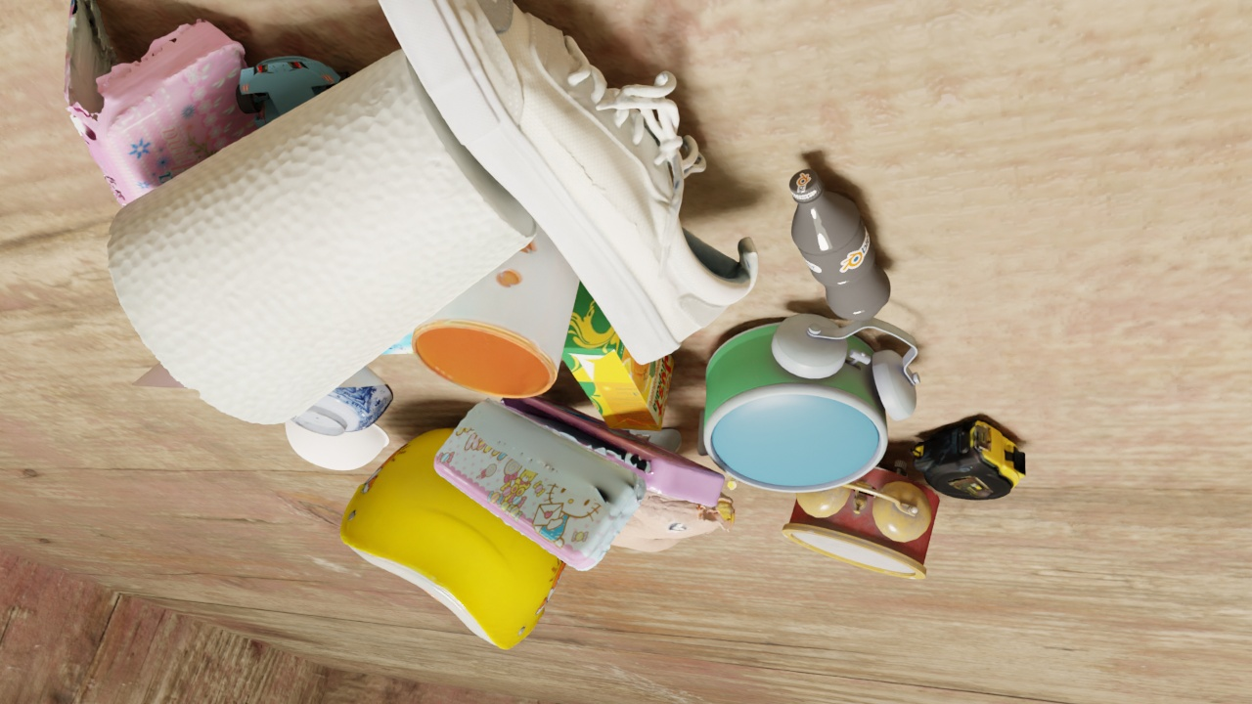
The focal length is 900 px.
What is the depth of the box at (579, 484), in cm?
66.2
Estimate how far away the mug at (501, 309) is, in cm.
51.9
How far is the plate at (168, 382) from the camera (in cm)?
66.5
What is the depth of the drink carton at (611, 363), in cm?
61.7
